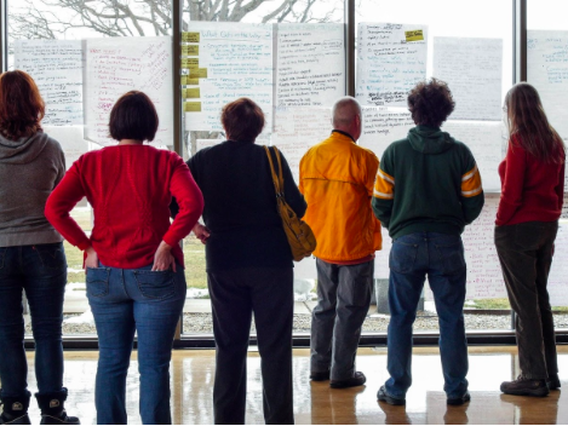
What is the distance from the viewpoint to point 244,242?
9.69 feet

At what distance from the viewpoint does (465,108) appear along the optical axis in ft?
16.0

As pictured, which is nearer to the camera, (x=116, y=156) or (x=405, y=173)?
(x=116, y=156)

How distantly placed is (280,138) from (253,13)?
792 mm

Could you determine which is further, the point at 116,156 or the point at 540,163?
the point at 540,163

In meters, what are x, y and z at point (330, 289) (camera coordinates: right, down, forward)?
(0.23, 0.39, 3.96)

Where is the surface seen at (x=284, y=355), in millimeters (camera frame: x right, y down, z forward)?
(0, 551, 3028)

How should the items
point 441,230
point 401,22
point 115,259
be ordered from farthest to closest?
point 401,22 > point 441,230 > point 115,259

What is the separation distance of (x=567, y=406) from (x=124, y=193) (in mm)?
2266

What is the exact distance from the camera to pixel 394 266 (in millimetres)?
3556

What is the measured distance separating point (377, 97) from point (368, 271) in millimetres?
1409

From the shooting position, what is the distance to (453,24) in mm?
4892

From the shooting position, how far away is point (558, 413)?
3477 millimetres

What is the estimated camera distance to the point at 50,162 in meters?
3.27

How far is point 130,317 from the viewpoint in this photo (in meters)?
2.82

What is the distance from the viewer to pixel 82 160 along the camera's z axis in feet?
9.17

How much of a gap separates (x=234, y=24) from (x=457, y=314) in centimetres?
234

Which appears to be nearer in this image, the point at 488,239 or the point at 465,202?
the point at 465,202

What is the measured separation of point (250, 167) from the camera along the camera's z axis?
299 centimetres

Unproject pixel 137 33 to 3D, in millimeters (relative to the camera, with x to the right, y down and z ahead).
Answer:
(-900, -1105, 4814)

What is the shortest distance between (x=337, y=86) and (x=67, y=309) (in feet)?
7.13

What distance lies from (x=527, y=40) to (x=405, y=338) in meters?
2.34

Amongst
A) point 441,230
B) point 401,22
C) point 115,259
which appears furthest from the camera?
point 401,22
